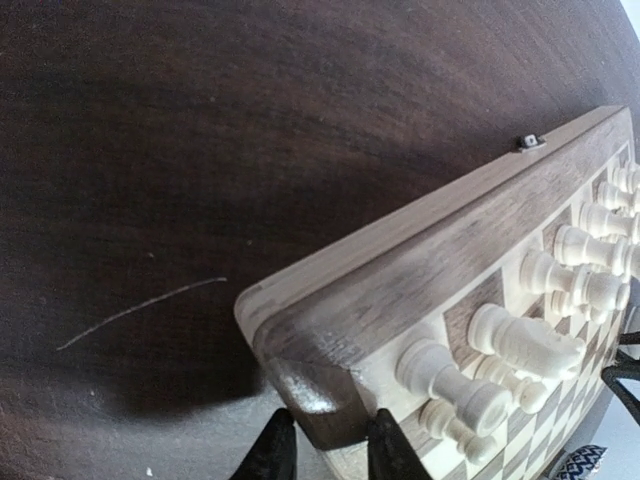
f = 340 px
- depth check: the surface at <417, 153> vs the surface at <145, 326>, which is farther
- The surface at <417, 153>
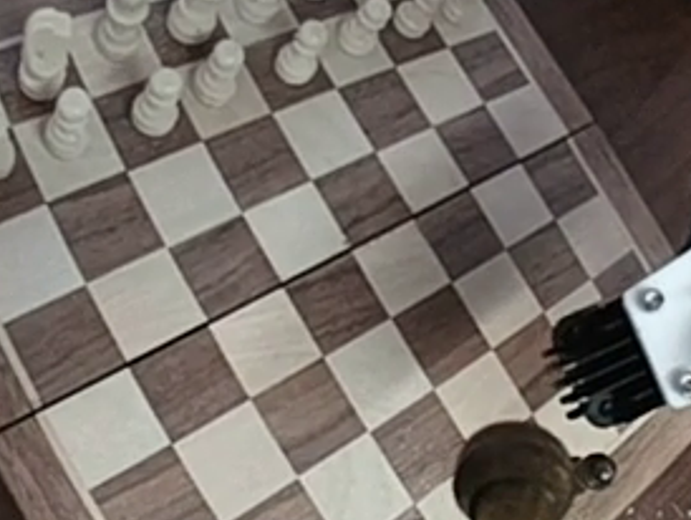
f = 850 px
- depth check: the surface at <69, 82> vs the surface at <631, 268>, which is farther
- The surface at <631, 268>
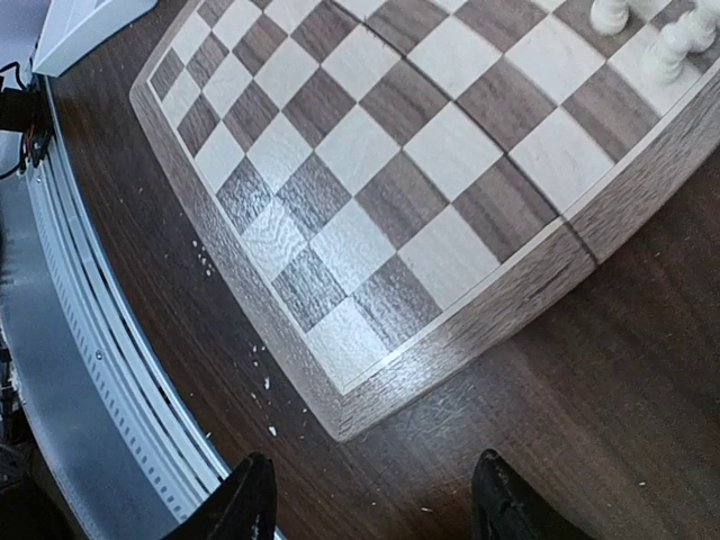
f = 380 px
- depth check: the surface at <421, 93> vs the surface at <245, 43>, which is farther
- The surface at <245, 43>
